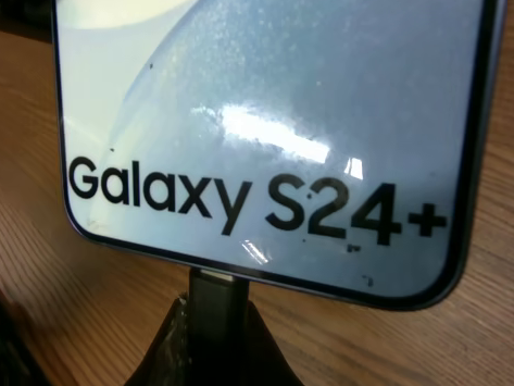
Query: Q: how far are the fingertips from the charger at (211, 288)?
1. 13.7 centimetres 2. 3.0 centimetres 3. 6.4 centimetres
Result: 2. 3.0 centimetres
